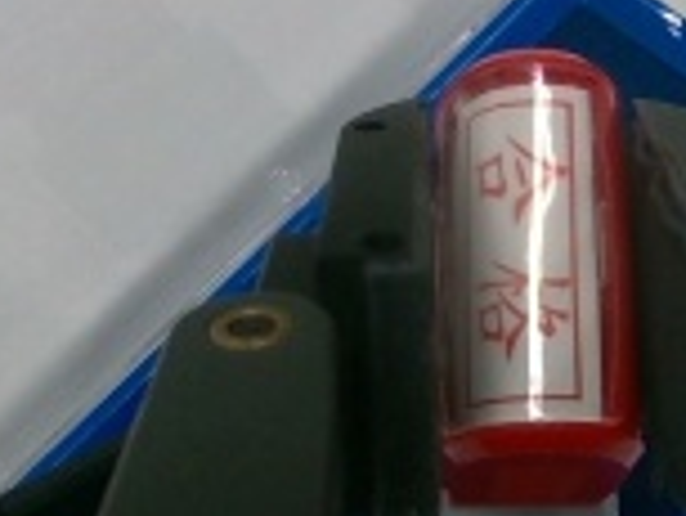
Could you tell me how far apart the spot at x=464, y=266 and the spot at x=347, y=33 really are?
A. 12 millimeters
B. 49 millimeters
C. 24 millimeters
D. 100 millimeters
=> D.
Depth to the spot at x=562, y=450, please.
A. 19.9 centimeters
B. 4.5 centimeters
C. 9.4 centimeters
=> C.
